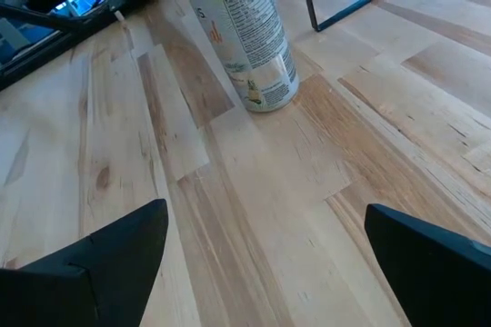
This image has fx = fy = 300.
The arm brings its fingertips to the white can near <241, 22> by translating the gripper 0.013 m left, 0.076 m up and 0.127 m forward.
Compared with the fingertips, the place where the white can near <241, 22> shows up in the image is higher.
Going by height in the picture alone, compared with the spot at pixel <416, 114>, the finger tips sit lower.
